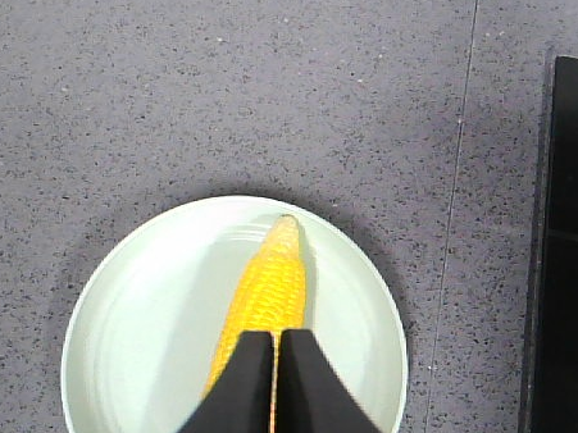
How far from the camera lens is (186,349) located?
38.1 cm

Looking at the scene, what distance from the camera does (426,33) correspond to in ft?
1.545

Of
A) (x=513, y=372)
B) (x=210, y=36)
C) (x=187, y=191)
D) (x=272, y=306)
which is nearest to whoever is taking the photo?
(x=272, y=306)

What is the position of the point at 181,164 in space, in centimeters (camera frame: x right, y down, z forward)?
(-7.3, -3.5, 42.8)

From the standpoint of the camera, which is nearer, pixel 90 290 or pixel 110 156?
pixel 90 290

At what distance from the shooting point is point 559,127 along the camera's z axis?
1.450 feet

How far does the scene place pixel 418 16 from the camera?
0.477 m

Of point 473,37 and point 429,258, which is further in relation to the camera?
point 473,37

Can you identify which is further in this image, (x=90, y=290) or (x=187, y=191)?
(x=187, y=191)

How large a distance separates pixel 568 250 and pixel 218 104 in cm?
25.2

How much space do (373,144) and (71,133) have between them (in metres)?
0.208

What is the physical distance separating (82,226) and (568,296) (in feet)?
1.022

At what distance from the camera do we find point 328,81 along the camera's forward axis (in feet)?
1.492

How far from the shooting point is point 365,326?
382 millimetres

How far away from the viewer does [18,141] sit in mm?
431

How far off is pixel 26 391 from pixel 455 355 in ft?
0.847

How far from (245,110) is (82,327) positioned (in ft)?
0.597

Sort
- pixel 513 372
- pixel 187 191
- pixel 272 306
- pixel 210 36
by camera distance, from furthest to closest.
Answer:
pixel 210 36 → pixel 187 191 → pixel 513 372 → pixel 272 306

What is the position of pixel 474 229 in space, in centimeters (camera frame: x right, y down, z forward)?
(12.2, 0.9, 41.9)

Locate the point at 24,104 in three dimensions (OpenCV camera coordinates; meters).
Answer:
(-0.184, -0.078, 0.441)

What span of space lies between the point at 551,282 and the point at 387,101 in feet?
0.532

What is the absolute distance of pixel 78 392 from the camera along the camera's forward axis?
0.356 meters

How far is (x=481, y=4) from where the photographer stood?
0.481m
